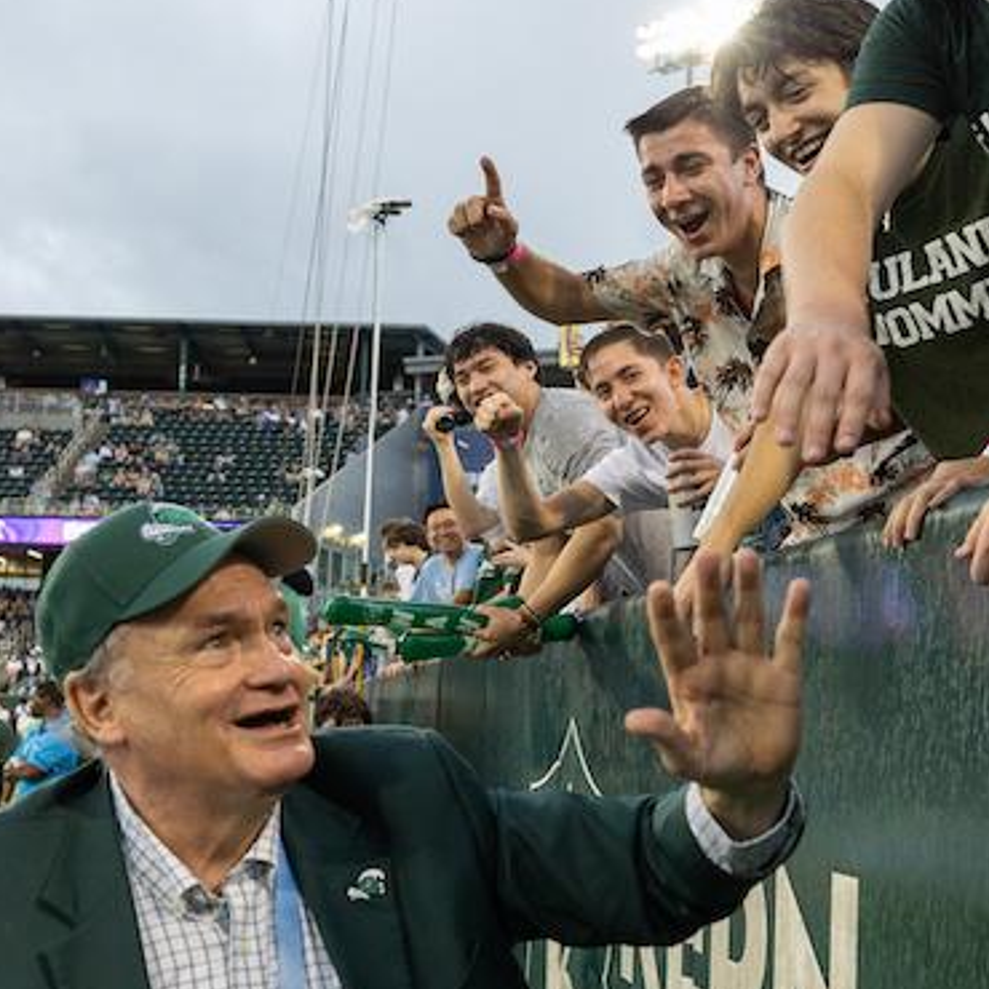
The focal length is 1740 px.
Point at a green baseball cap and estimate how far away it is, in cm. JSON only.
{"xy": [148, 570], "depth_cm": 160.3}
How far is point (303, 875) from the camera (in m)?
1.590
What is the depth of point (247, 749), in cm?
156.5
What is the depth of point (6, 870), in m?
1.531
